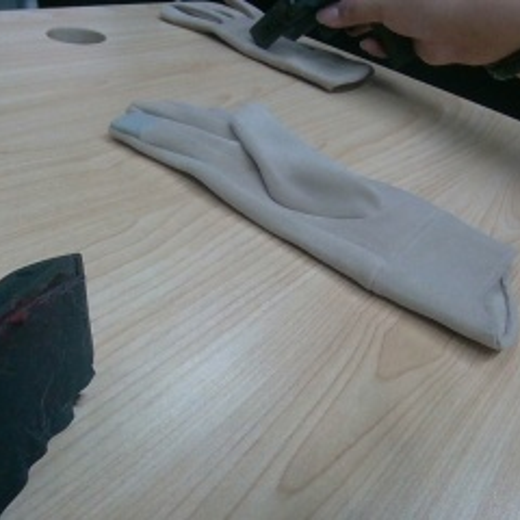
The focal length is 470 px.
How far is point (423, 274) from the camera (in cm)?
21.8
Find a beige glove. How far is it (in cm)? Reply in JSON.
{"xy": [395, 243], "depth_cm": 23.5}
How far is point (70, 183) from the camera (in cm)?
24.0
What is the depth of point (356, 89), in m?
0.429
